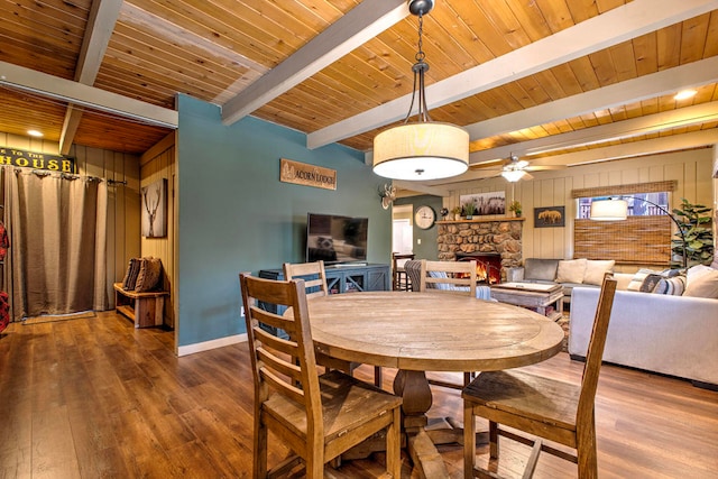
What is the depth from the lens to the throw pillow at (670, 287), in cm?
273.4
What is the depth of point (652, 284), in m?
3.027
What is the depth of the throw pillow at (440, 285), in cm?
384.9
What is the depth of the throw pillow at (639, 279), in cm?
384.8
